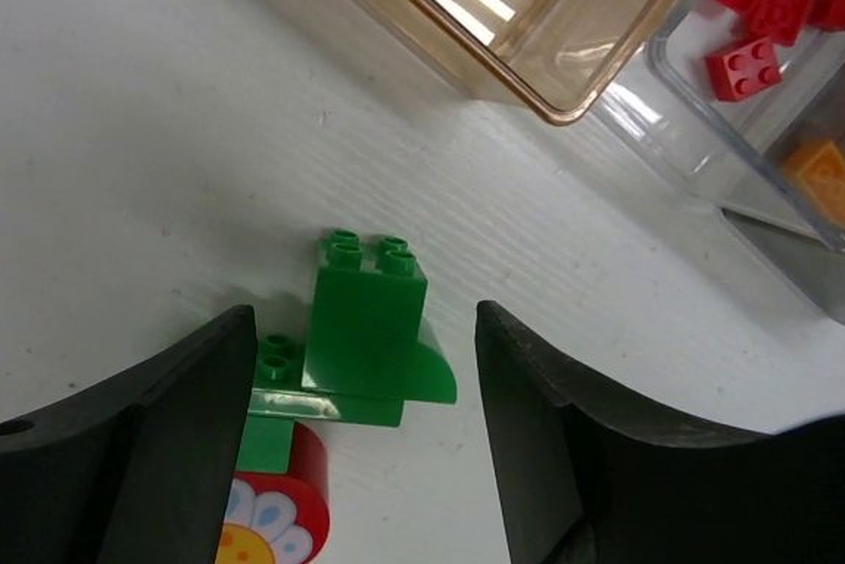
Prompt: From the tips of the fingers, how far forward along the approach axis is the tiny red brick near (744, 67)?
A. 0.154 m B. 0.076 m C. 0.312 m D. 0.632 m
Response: B

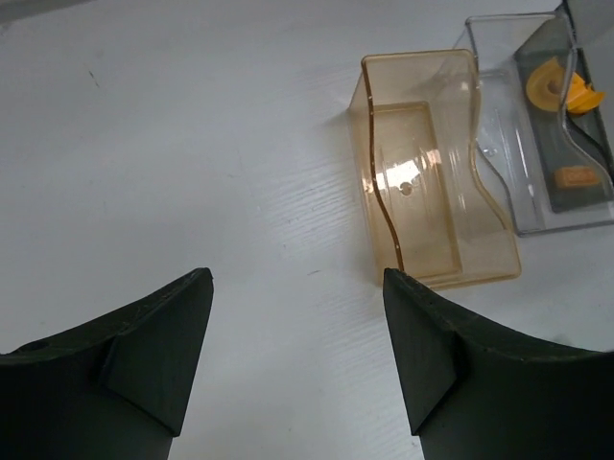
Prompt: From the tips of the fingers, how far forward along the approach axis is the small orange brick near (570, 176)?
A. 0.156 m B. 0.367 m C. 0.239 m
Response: A

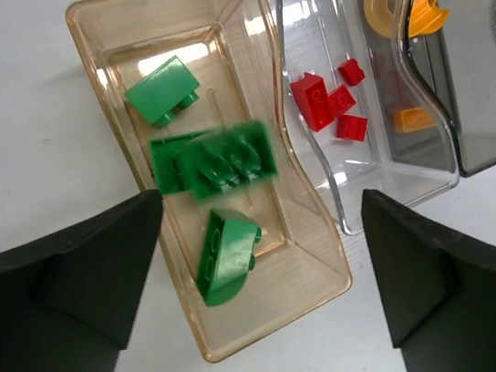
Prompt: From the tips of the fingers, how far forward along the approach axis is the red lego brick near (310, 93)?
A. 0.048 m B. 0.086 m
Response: B

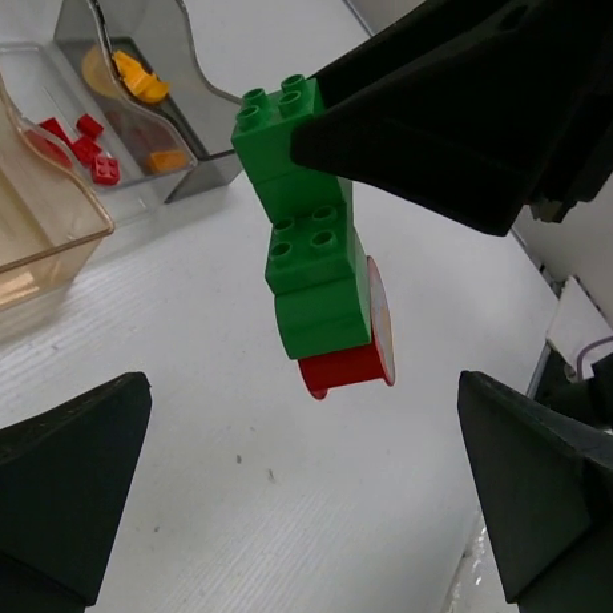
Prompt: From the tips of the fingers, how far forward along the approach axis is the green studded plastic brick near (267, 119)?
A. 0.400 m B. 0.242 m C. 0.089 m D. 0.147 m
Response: C

